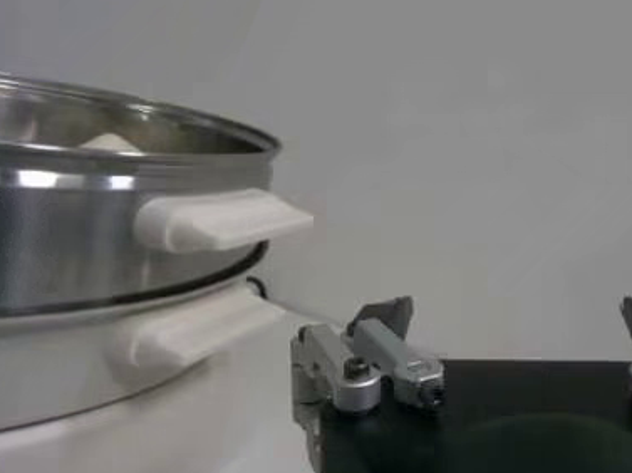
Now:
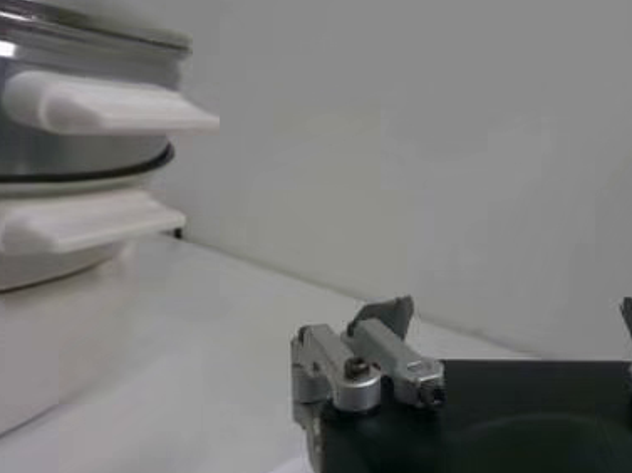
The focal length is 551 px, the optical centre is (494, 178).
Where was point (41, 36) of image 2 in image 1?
[155, 166]
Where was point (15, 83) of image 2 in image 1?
[143, 215]
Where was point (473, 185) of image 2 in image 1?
[546, 237]
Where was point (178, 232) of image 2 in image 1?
[265, 293]
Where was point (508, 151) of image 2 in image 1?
[580, 202]
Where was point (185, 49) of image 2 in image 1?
[275, 147]
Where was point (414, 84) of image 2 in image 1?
[482, 140]
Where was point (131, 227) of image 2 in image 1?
[240, 328]
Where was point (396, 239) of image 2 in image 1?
[472, 293]
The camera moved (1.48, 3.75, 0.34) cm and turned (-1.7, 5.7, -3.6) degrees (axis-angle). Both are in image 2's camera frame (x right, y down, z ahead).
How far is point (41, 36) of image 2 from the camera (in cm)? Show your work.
Same point in image 1: (155, 166)
Lens distortion: small
Without the rotation = (155, 166) rotated by (1.7, -5.7, 3.6) degrees = (76, 124)
Shift in y = 124 - 36 = 88 px
Pixels from centre = 124 - 178 = -54 px
Depth = (focal length · move down - pixels from centre · move ahead) / shift = (551 · 3.75 - (-54) · 0.34) / 88 = (2066.25 - (-18.36)) / 88 = 2084.61 / 88 = 23.7 cm
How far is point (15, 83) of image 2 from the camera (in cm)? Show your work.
Same point in image 1: (143, 215)
Lens distortion: small
Without the rotation = (143, 215) rotated by (1.7, -5.7, 3.6) degrees = (60, 175)
Shift in y = 175 - 83 = 92 px
Pixels from centre = 175 - 178 = -3 px
Depth = (focal length · move down - pixels from centre · move ahead) / shift = (551 · 3.75 - (-3) · 0.34) / 92 = (2066.25 - (-1.02)) / 92 = 2067.27 / 92 = 22.5 cm
